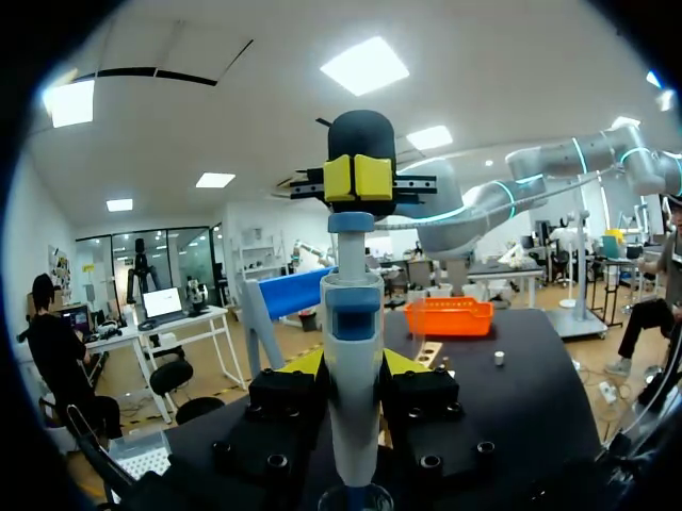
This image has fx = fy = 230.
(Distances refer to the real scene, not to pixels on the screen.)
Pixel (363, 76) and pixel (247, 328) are 2.08 meters apart.
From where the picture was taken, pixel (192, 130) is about 1.70 meters away.
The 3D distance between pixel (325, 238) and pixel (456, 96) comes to 5.17 meters.
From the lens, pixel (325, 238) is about 6.45 meters away.
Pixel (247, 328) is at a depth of 0.35 meters.
